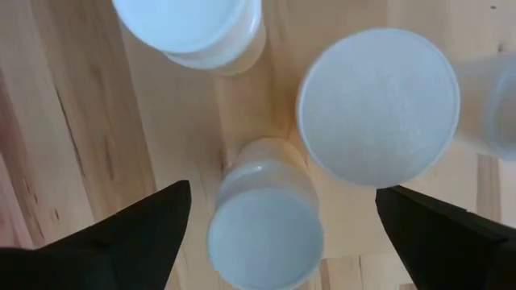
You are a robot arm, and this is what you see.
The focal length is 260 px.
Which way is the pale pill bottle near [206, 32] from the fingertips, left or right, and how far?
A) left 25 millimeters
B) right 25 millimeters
A) left 25 millimeters
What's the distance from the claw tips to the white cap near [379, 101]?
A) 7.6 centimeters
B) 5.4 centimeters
B) 5.4 centimeters
